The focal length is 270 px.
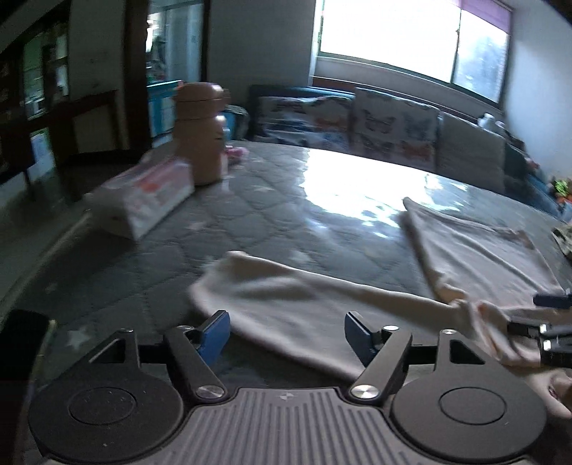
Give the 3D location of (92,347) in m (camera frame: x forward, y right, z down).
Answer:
(0.160, -0.158, 0.077)

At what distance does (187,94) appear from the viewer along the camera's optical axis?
299 millimetres

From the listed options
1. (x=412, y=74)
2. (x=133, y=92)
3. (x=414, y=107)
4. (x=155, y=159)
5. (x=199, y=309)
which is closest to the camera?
(x=199, y=309)

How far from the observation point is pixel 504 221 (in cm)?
40.2

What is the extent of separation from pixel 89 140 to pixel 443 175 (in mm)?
3253

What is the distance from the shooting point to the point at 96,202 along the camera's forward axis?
245 millimetres

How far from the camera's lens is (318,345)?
18.0 cm

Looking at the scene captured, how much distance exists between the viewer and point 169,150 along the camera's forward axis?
0.971ft

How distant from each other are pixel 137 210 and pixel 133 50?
2.454 m

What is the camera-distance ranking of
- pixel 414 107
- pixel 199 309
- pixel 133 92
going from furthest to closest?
pixel 133 92 → pixel 414 107 → pixel 199 309

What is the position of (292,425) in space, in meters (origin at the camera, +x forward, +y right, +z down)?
(0.047, 0.001, 0.037)

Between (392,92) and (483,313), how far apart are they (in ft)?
7.824

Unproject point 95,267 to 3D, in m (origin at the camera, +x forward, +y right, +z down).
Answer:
(0.229, -0.206, 0.017)

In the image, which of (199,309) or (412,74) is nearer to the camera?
(199,309)

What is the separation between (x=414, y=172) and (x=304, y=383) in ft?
1.697

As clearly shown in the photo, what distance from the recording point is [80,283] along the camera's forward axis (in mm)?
209

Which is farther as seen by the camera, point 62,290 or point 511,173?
point 511,173

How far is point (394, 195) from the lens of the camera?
0.409 m

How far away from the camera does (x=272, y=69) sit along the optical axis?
1.601 m

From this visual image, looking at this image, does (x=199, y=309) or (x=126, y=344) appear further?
(x=199, y=309)

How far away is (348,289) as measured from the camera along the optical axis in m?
0.223

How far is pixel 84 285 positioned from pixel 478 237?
20.69 inches

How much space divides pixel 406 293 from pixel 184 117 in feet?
1.140
